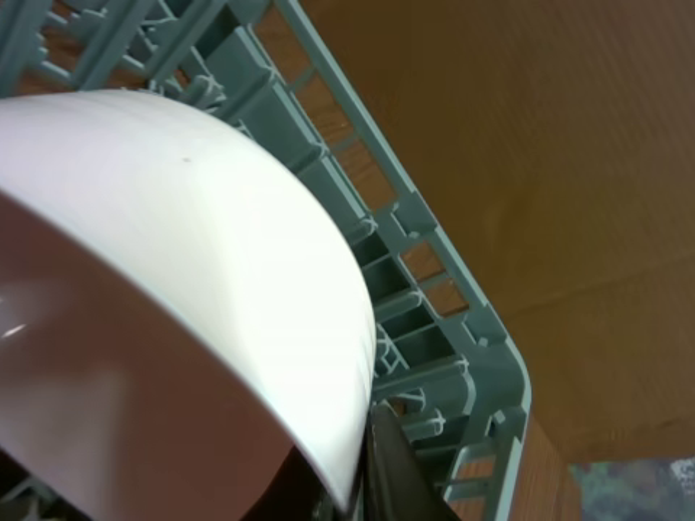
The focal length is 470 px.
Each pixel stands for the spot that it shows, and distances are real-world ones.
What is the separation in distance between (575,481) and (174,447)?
0.58 metres

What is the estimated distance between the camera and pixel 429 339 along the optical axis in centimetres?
36.3

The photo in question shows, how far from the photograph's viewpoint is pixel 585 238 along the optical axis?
455 mm

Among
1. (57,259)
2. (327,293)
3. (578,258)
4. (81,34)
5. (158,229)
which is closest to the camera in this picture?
(158,229)

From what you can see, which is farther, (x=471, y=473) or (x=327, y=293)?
(x=471, y=473)

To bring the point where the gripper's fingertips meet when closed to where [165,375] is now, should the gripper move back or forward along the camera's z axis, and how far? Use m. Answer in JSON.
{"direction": "forward", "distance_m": 0.043}

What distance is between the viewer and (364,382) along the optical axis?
0.09m

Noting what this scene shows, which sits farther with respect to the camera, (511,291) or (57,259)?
(511,291)

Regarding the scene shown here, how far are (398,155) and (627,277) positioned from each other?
258 millimetres

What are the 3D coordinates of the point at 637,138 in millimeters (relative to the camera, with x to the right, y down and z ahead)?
(252, -106, 403)

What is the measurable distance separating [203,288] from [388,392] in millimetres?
278

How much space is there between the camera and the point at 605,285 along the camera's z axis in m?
0.46

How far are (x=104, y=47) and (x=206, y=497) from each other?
222mm

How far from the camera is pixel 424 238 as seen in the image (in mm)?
332

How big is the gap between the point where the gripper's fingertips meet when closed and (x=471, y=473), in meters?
0.23

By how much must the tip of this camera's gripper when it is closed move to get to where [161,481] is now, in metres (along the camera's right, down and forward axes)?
(-0.051, 0.026, 0.034)

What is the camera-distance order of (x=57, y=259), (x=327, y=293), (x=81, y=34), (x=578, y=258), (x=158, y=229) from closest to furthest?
(x=158, y=229) → (x=327, y=293) → (x=57, y=259) → (x=81, y=34) → (x=578, y=258)

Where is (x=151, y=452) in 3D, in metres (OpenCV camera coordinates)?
(-0.055, 0.054, 0.132)

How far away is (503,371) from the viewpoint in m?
0.34

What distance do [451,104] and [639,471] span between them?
46.2 cm

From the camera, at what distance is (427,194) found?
509mm

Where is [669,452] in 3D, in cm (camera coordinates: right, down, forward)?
(35.1, 20.9, 50.6)

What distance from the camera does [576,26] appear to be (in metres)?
0.39

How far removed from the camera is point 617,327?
47.6cm

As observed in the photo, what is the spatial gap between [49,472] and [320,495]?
0.332 feet

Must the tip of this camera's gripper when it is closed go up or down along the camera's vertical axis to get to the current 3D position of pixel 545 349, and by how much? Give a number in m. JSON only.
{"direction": "down", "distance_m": 0.065}

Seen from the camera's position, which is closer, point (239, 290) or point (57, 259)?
point (239, 290)
